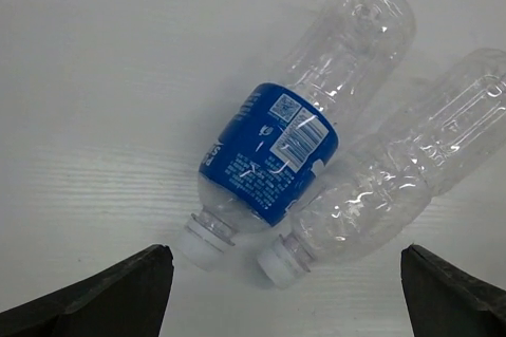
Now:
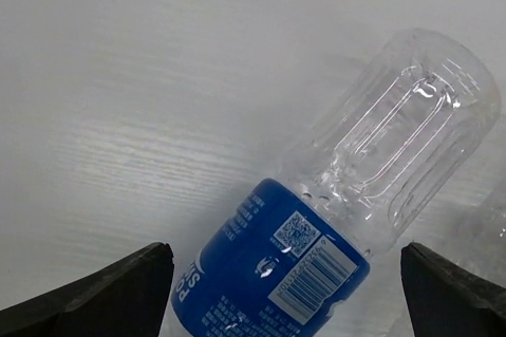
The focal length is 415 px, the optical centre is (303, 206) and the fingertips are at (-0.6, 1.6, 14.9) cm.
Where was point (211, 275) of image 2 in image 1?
[228, 143]
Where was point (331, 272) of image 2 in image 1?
[311, 133]
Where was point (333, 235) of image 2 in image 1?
[310, 107]
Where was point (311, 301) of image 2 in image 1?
[299, 154]
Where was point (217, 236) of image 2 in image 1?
[229, 122]
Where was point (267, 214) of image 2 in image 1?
[264, 100]
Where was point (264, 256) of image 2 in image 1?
[264, 124]
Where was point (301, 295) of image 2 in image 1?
[292, 149]
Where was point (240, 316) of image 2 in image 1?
[252, 164]
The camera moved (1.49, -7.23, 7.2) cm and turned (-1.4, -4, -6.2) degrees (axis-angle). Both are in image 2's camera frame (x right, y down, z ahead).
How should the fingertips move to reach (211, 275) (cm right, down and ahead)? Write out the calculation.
Same point in image 1: (228, 143)
Lens distortion: small
Without the rotation = (228, 143) rotated by (1.4, 4, 6.2) degrees = (265, 127)
Disparity in y = 127 - 275 = -148 px
Pixels from centre = 127 - 206 = -79 px
Depth = (focal length · move down - pixels from centre · move ahead) / disparity = (415 · (-7.23) - (-79) · 7.2) / (-148) = (-3000.45 - (-568.8)) / (-148) = -2431.65 / (-148) = 16.4 cm
Right of the camera = (x - centre x) · depth / focal length = (211 - 303) · 16.4 / 415 = -3.6 cm
Down from the camera = (y - centre y) · depth / focal length = (275 - 206) · 16.4 / 415 = 2.7 cm
From the fingertips = (right, down, depth) - fingertips = (-3.6, 2.7, 16.4) - (-0.6, 1.6, 14.9) = (-3.0, 1.1, 1.5) cm
Would closing now pinch that exact spot? maybe
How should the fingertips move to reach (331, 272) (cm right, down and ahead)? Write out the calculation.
Same point in image 1: (311, 133)
Lens distortion: small
Without the rotation = (311, 133) rotated by (1.4, 4, 6.2) degrees = (349, 125)
Disparity in y = 125 - 272 = -147 px
Pixels from centre = 125 - 206 = -81 px
Depth = (focal length · move down - pixels from centre · move ahead) / disparity = (415 · (-7.23) - (-81) · 7.2) / (-147) = (-3000.45 - (-583.2)) / (-147) = -2417.25 / (-147) = 16.4 cm
Right of the camera = (x - centre x) · depth / focal length = (331 - 303) · 16.4 / 415 = 1.1 cm
Down from the camera = (y - centre y) · depth / focal length = (272 - 206) · 16.4 / 415 = 2.6 cm
From the fingertips = (right, down, depth) - fingertips = (1.1, 2.6, 16.4) - (-0.6, 1.6, 14.9) = (1.7, 1.0, 1.5) cm
Would closing now pinch that exact spot? no
